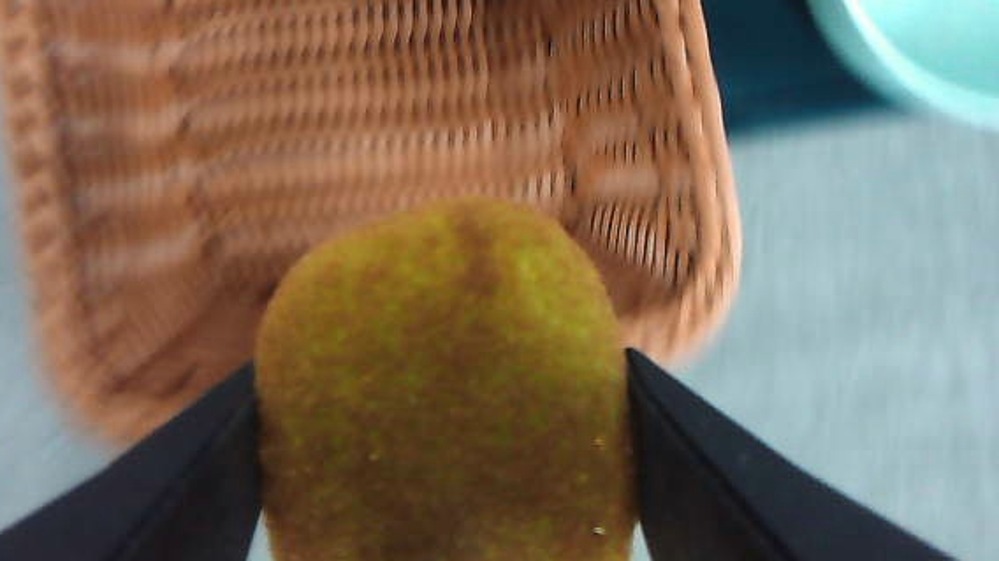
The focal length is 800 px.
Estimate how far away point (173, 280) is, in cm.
25.8
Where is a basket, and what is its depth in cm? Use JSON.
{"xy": [250, 64], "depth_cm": 27.7}
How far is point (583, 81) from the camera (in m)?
0.264
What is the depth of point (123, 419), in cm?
21.9
